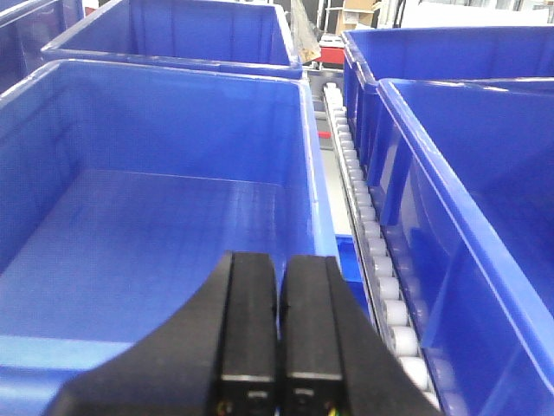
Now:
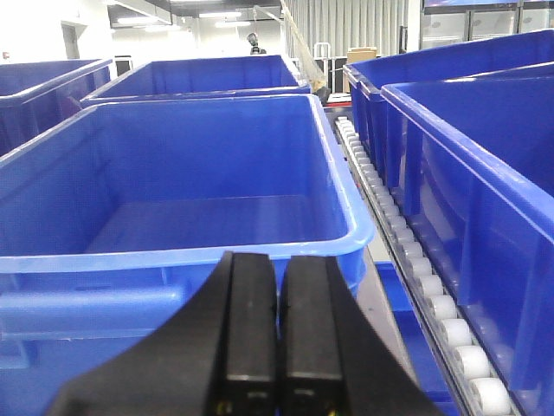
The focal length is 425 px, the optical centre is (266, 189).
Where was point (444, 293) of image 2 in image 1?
[408, 324]
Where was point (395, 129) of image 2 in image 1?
[385, 131]
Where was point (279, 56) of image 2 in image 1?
[272, 9]
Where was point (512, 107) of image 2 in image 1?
[509, 121]
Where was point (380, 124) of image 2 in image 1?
[370, 116]
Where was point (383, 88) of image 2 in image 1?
[380, 83]
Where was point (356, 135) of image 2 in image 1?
[343, 110]
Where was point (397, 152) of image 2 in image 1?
[384, 152]
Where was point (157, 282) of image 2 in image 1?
hidden
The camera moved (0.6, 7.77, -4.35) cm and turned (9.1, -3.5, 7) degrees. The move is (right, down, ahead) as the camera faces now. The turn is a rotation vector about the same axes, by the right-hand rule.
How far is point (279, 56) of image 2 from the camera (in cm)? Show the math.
Match in image 1: (272, 9)
Lens distortion: small
With the camera's turn undone = (272, 9) rotated by (-9.1, 3.5, -7) degrees = (280, 83)
Disparity in y = 83 − 56 = 27 px
Pixels from centre = 83 − 189 = -106 px
Depth = (focal length × move down − pixels from centre × move ahead) ÷ disparity = (425 × 7.77 − (-106) × (-4.35)) ÷ 27 = (3302.25 − 461.1) ÷ 27 = 2841.15 ÷ 27 = 105.2 cm
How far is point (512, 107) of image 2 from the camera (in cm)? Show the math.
Match in image 1: (509, 121)
Lens distortion: small
With the camera's turn undone = (509, 121) rotated by (-9.1, 3.5, -7) degrees = (533, 157)
Disparity in y = 157 − 107 = 50 px
Pixels from centre = 157 − 189 = -32 px
Depth = (focal length × move down − pixels from centre × move ahead) ÷ disparity = (425 × 7.77 − (-32) × (-4.35)) ÷ 50 = (3302.25 − 139.2) ÷ 50 = 3163.05 ÷ 50 = 63.3 cm
